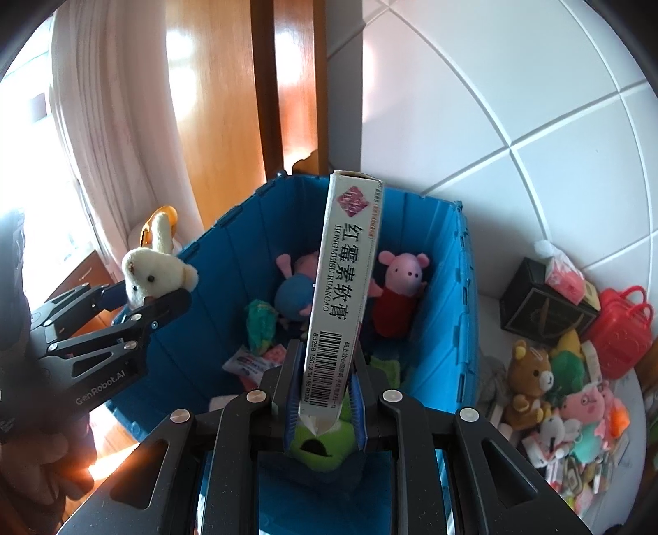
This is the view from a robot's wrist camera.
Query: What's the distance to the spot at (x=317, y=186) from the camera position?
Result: 54.2 centimeters
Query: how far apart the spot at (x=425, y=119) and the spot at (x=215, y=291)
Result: 55.3 centimeters
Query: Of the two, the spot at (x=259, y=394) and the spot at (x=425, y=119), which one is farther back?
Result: the spot at (x=425, y=119)
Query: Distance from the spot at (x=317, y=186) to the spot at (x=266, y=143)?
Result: 15.3 centimeters
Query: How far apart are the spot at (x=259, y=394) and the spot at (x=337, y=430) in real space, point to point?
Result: 30.0 centimeters
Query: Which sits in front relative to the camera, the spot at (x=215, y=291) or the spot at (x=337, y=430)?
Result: the spot at (x=337, y=430)
